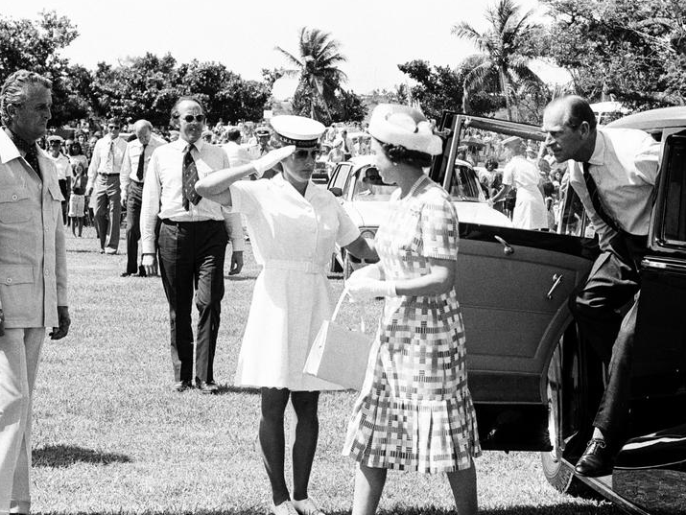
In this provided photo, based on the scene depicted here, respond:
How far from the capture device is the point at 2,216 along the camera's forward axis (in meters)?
5.76

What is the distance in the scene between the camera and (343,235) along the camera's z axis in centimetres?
598

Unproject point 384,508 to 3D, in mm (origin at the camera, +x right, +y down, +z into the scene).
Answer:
(229, 1393, 6371)

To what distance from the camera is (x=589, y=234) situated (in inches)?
260

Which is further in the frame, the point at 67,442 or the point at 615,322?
the point at 67,442

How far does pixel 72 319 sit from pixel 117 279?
3.96 meters

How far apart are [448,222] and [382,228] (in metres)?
0.38

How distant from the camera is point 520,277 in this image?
6.00m

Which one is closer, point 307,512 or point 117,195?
point 307,512

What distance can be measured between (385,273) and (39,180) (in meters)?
1.96

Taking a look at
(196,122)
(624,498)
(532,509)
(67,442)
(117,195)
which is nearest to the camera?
(624,498)

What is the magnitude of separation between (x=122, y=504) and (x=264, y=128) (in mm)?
19884

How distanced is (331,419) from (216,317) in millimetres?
1466

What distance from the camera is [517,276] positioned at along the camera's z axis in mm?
5994

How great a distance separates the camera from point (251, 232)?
5933mm

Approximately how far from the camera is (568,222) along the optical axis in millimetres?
6926

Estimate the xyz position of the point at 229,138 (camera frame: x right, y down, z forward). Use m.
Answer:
(-2.04, -2.14, 20.73)

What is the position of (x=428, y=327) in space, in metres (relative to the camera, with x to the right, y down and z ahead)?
(0.38, 0.31, 5.10)

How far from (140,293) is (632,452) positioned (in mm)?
11306

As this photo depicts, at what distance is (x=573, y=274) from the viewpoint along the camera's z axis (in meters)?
6.05

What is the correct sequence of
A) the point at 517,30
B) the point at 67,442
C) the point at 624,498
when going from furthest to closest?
the point at 517,30 > the point at 67,442 > the point at 624,498

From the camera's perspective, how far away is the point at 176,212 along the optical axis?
30.9ft

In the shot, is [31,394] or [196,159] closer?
[31,394]
